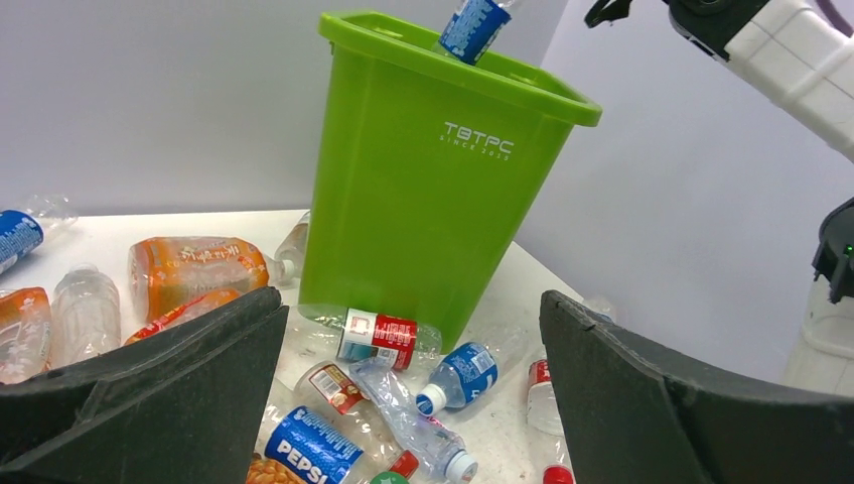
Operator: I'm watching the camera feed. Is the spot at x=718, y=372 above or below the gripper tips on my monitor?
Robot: The spot at x=718, y=372 appears below the gripper tips in the frame.
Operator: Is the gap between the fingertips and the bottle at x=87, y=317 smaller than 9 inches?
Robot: no
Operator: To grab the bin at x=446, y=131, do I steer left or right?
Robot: For the bin at x=446, y=131, it's right.
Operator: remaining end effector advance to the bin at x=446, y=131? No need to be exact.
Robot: That'd be 12 inches.
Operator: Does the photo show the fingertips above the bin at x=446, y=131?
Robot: No.
